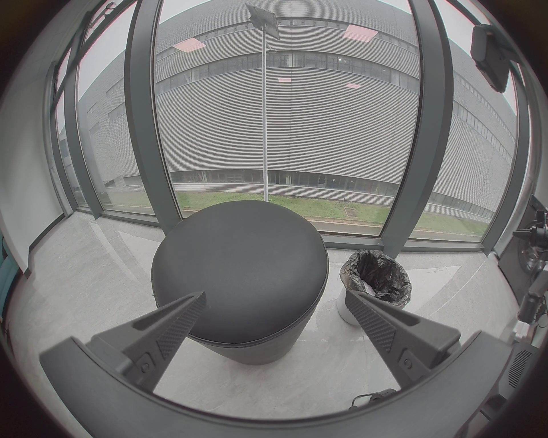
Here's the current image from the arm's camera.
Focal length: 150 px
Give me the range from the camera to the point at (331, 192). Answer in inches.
~29.9in.

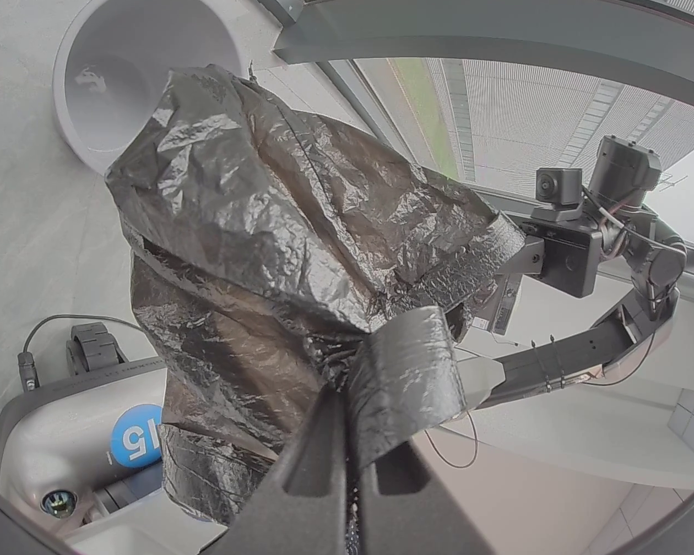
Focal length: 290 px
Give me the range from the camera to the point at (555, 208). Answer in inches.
~7.6in.

